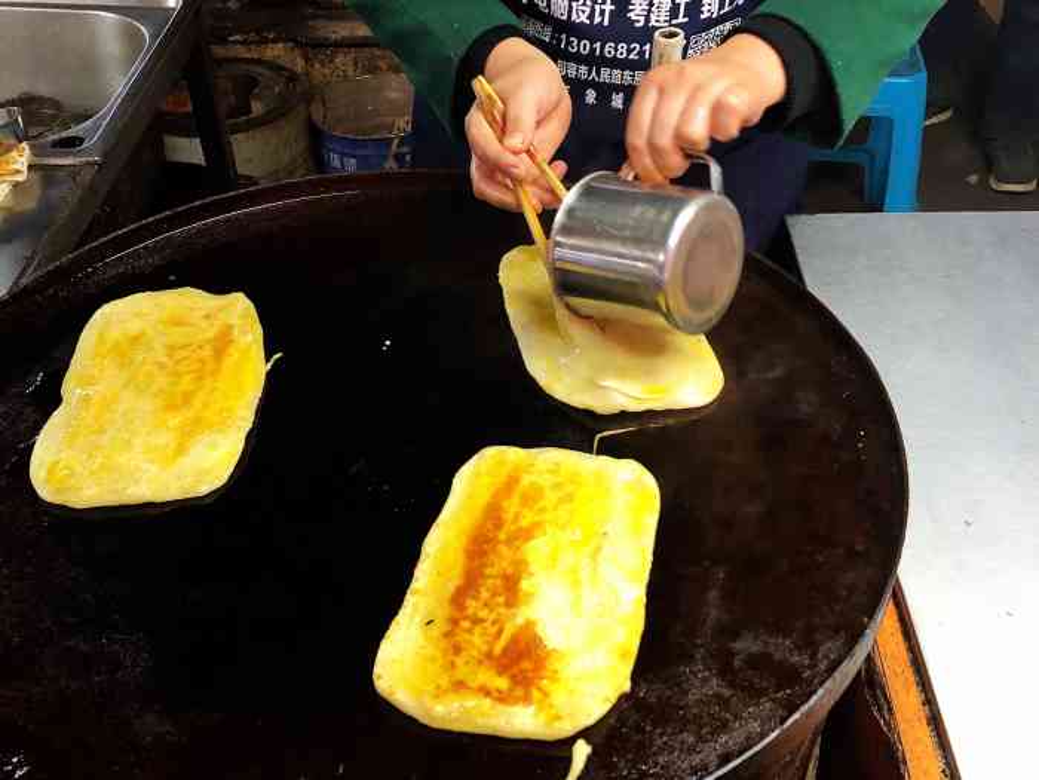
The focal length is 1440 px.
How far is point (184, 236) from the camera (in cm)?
110.2
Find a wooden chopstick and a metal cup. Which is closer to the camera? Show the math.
Wooden chopstick: pixel (515, 184), depth ~ 100.7 cm
Metal cup: pixel (647, 251), depth ~ 87.2 cm
Compare the depths: 87.2 < 100.7
Closer: metal cup
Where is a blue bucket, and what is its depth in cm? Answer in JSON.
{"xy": [364, 124], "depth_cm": 197.5}
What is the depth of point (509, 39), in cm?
106.8
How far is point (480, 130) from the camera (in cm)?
100.4
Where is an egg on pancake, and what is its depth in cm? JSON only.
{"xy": [526, 596], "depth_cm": 85.4}
